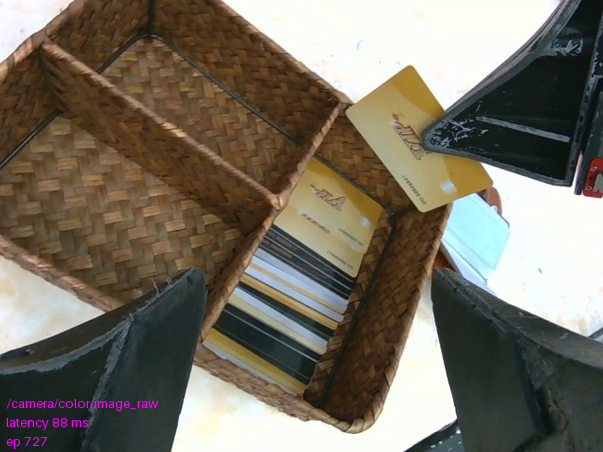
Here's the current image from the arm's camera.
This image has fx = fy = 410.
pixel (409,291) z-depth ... 27 centimetres
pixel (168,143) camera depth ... 24 centimetres
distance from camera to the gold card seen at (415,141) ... 24 centimetres
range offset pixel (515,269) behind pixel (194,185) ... 14 centimetres
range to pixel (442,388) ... 34 centimetres
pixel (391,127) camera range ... 24 centimetres
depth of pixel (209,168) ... 24 centimetres
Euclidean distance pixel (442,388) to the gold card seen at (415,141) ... 22 centimetres
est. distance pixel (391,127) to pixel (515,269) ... 26 centimetres
